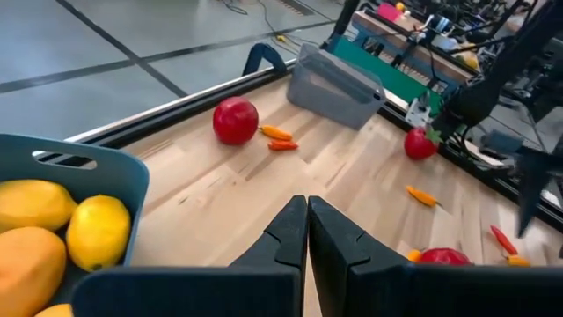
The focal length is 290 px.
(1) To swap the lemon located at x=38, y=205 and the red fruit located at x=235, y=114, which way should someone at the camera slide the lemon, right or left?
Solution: Right
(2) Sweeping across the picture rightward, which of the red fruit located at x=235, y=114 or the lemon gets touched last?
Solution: The red fruit
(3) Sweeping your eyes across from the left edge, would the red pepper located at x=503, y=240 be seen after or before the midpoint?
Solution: After
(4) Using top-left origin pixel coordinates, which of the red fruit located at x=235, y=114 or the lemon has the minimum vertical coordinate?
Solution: The red fruit
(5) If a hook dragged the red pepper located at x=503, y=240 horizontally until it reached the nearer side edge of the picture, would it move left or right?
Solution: Right
